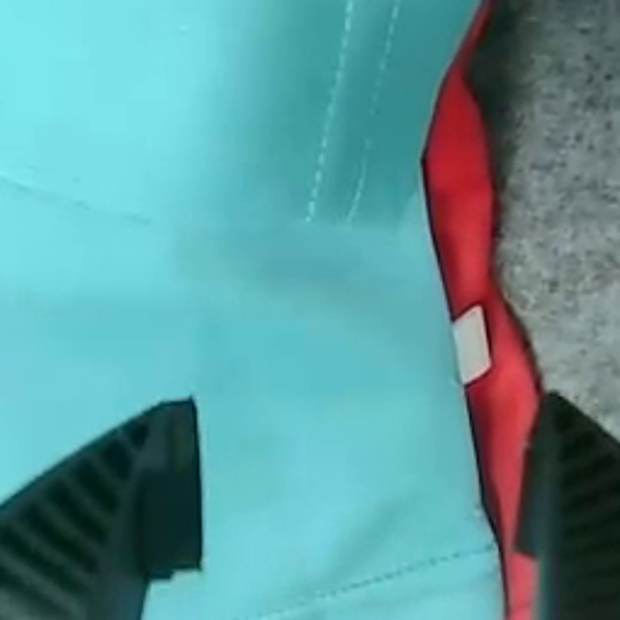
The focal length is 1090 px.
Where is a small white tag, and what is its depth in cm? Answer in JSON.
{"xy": [470, 331], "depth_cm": 20.4}
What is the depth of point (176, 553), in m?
0.121
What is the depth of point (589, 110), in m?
0.207
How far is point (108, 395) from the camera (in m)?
0.179
